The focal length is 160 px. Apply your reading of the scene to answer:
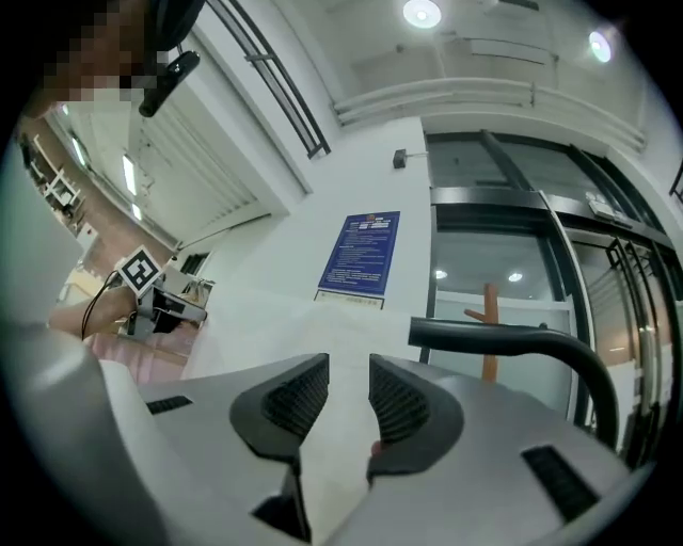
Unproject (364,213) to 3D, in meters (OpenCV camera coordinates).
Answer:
(0.102, -0.332, 0.852)

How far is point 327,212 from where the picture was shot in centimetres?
102.4

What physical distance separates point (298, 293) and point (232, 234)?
1672 millimetres

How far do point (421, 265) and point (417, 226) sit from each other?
207mm

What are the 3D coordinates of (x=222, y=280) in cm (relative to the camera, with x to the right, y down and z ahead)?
(-106.8, 5.9, 120.1)

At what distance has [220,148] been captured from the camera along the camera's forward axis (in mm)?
822

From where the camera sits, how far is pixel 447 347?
10.6 centimetres

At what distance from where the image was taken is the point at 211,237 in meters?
2.17

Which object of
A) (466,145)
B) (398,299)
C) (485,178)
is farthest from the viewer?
(466,145)

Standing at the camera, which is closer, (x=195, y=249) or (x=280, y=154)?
(x=280, y=154)

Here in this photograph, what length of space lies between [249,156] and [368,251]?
1.08 meters

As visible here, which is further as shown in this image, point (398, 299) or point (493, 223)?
point (493, 223)

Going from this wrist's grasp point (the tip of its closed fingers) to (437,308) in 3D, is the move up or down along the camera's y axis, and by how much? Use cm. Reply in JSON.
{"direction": "down", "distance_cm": 13.6}

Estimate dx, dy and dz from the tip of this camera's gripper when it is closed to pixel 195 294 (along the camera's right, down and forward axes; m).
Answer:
(-0.436, 0.008, 0.268)

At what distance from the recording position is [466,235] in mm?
1010

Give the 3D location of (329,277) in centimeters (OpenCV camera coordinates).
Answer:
(-7.3, 1.6, 70.8)

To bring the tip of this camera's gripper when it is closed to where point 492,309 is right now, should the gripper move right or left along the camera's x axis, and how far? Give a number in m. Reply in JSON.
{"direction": "right", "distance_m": 0.360}

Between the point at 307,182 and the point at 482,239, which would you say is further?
the point at 307,182

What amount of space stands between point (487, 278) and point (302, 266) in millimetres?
1090

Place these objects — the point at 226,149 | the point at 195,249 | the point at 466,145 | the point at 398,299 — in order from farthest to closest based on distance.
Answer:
the point at 195,249, the point at 466,145, the point at 226,149, the point at 398,299

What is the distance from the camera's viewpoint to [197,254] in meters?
3.17

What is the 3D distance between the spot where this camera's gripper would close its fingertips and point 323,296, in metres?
0.57

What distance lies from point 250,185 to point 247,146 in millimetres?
317

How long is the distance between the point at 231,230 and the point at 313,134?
1.66m

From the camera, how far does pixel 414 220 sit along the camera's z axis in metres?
0.70

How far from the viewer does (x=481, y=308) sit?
70.8 centimetres

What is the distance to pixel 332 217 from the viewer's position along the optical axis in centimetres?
96.9
